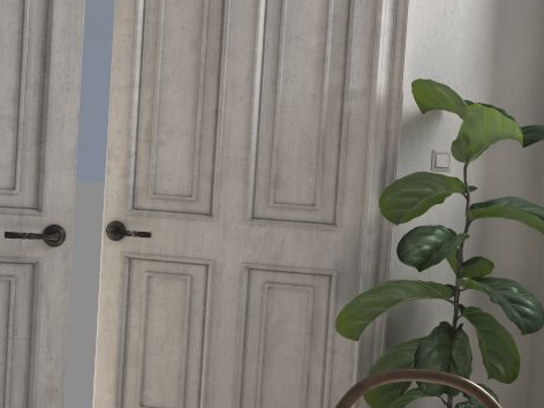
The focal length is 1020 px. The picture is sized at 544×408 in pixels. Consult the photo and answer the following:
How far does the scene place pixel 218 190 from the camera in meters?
3.98

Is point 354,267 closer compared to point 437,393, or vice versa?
point 437,393

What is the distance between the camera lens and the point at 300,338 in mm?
3950

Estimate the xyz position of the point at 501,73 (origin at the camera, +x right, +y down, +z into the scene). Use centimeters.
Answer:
(88, -50, 393)

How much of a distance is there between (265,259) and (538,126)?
1.20 meters

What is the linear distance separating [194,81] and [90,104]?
4109 cm

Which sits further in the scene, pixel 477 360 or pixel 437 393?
pixel 477 360

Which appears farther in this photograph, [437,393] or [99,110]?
[99,110]

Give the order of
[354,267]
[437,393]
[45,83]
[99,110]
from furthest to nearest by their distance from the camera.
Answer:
[99,110] > [354,267] > [45,83] > [437,393]

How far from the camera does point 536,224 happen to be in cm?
351

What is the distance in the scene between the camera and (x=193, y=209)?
13.2 ft

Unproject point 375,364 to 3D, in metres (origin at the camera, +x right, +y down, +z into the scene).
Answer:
(0.37, 0.58, 3.69)

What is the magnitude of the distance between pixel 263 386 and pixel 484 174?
119cm

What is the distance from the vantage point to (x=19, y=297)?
12.0ft

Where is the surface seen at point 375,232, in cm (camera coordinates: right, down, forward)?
(39, 11, 386)

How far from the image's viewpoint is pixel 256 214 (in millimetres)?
3974

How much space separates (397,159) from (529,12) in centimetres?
78

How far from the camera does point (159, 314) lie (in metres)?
4.07

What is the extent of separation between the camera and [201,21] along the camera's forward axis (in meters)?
4.00

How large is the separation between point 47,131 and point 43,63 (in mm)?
242

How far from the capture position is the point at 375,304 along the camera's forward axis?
143 inches

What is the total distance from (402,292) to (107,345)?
1.25 meters

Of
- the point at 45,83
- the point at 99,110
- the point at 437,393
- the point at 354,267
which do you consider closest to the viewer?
the point at 437,393
